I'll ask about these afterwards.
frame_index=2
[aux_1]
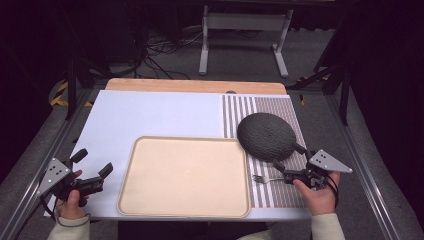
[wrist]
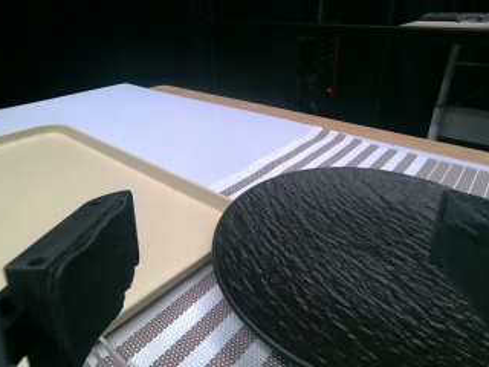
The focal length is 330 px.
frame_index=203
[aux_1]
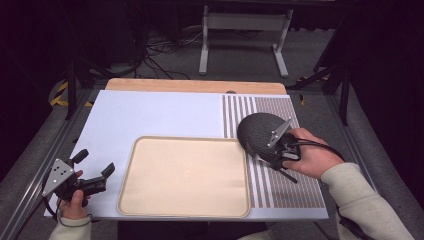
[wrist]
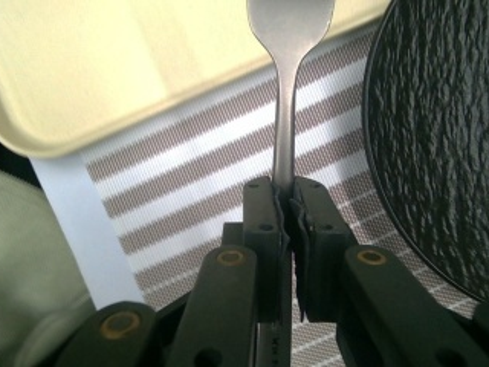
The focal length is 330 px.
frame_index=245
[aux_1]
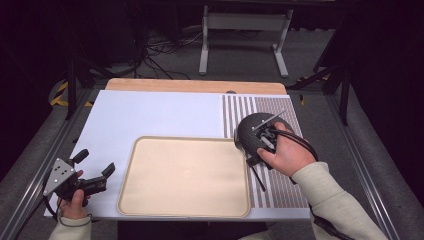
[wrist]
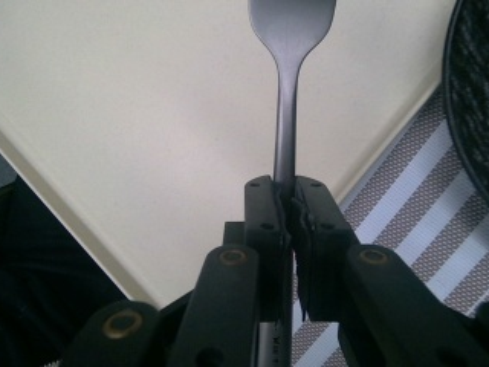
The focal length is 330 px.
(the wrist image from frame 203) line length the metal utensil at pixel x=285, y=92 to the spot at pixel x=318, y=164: 9.6 cm
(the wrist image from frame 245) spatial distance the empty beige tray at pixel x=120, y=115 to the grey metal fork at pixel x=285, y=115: 18.4 cm
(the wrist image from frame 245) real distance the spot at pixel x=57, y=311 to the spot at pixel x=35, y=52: 23.9 cm
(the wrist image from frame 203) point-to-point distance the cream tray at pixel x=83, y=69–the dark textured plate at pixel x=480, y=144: 22.1 cm
